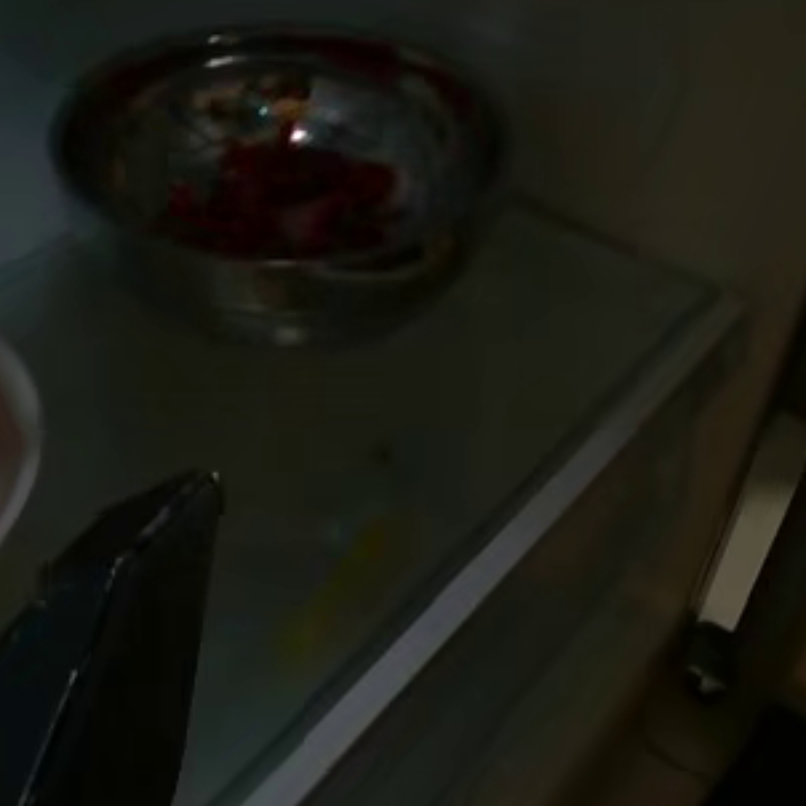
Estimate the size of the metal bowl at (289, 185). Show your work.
Physical size: about 16.3 cm
Endpoints: (65, 185), (492, 185)
Size in pixels = 492 - 65 = 427 px
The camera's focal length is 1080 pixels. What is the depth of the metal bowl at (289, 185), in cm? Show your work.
Depth = focal length * physical size / size in pixels = 1080 * 16.3 / 427 = 41.2 cm
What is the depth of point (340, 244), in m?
0.46
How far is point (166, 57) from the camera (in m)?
0.45
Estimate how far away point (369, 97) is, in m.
0.48
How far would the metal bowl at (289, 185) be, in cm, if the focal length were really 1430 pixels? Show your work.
Depth = focal length * physical size / size in pixels = 1430 * 16.3 / 427 = 54.6 cm
